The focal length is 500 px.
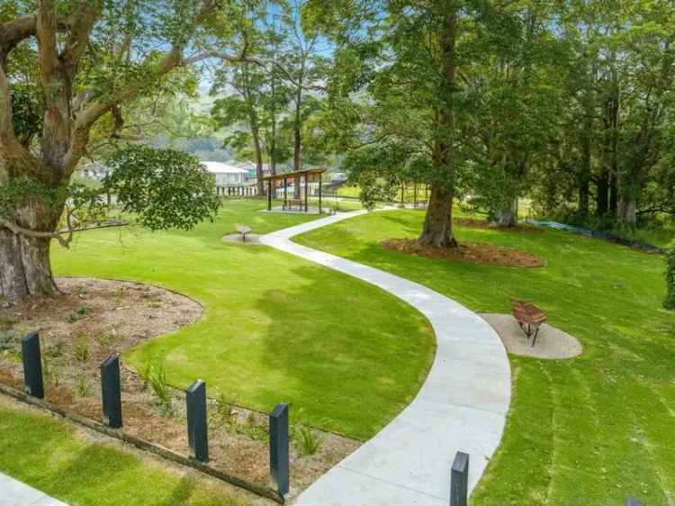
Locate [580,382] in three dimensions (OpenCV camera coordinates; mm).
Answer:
(3966, 2104, 8195)

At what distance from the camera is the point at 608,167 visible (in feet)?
94.0

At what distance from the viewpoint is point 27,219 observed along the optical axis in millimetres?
9773

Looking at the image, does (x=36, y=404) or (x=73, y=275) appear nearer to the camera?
(x=36, y=404)

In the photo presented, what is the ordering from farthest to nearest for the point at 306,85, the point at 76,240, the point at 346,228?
the point at 346,228 → the point at 76,240 → the point at 306,85

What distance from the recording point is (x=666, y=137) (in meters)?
23.5

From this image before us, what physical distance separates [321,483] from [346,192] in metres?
48.6

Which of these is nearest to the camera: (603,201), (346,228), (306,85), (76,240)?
(306,85)

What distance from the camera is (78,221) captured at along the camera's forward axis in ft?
33.9

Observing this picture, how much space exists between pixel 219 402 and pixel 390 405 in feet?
7.67

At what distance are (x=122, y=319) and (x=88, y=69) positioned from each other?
17.8 feet

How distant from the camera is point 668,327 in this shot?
39.1ft

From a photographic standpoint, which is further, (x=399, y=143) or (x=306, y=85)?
(x=399, y=143)

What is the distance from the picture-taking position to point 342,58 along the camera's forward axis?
13430 millimetres

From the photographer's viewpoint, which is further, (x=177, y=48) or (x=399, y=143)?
(x=399, y=143)

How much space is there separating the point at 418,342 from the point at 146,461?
18.7 ft

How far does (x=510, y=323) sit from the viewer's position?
1122 cm

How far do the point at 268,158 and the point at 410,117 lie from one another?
29.7 metres

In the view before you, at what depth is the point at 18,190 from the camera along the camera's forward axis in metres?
8.55

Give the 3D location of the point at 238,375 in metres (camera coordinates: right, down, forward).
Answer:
(-1.53, 1.89, 7.72)

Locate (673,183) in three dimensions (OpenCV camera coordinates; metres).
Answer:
(18.76, -3.89, 28.08)

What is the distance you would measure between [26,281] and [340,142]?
1223 cm

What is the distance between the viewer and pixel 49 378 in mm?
7223
